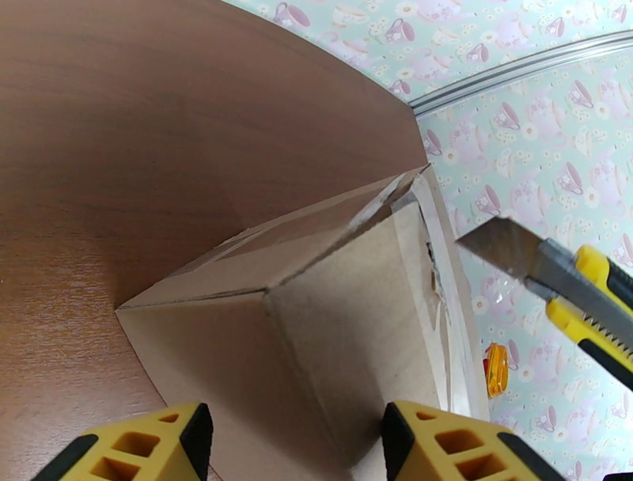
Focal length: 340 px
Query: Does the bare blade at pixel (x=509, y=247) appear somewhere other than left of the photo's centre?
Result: yes
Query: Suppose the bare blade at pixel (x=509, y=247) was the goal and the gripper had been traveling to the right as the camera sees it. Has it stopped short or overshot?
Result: stopped short
